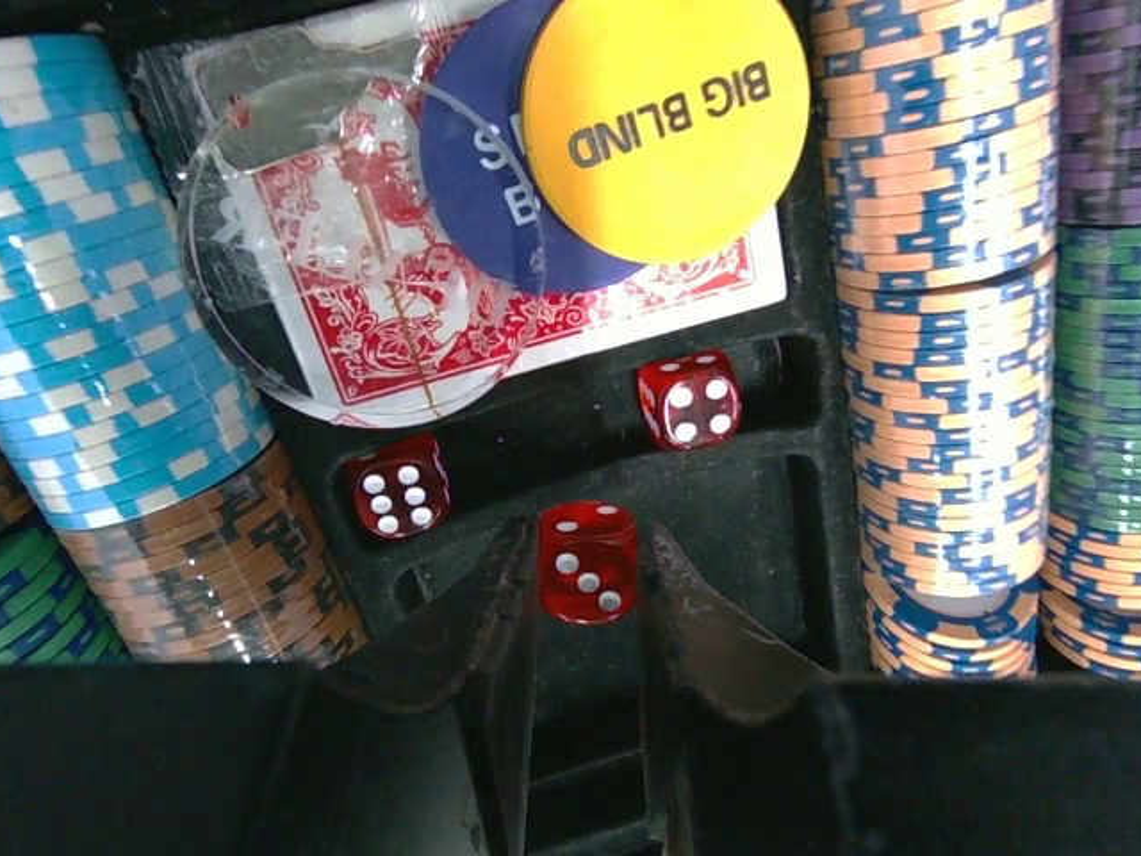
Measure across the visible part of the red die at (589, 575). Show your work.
Actual size ≈ 2.1 cm
Edge pixels: (589, 502), (589, 623)
Size in pixels = 623 - 502 = 121 px
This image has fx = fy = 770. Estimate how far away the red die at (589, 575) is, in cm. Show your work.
Distance = focal length * actual size / size in pixels = 770 * 2.1 / 121 = 13.4 cm
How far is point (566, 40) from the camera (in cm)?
11.6
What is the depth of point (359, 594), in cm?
15.8
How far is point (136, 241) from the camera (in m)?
0.114
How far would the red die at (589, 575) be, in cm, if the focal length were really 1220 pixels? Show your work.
Distance = focal length * actual size / size in pixels = 1220 * 2.1 / 121 = 21.2 cm
